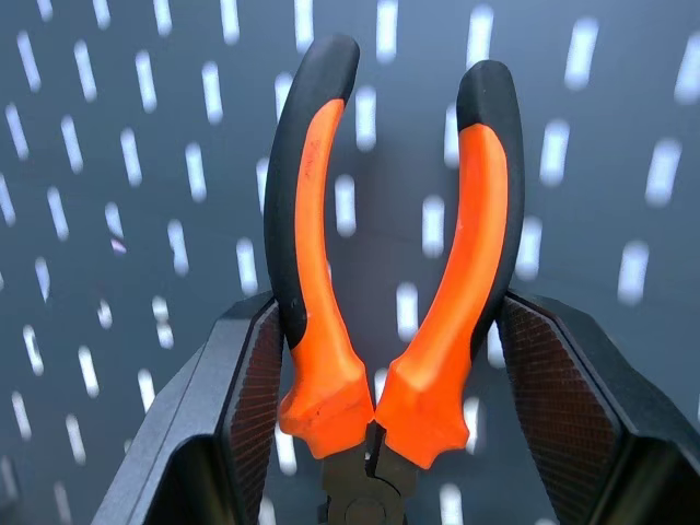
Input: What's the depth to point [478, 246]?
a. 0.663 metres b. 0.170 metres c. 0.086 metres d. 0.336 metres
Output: c.
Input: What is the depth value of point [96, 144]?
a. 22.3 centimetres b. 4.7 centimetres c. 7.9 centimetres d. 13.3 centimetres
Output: d.
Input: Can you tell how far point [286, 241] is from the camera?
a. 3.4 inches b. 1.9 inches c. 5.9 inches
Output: a.
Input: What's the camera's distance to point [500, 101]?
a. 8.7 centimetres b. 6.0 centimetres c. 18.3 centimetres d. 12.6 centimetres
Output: a.
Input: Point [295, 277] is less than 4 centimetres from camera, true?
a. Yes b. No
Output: b.
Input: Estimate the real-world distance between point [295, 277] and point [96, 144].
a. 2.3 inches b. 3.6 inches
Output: b.
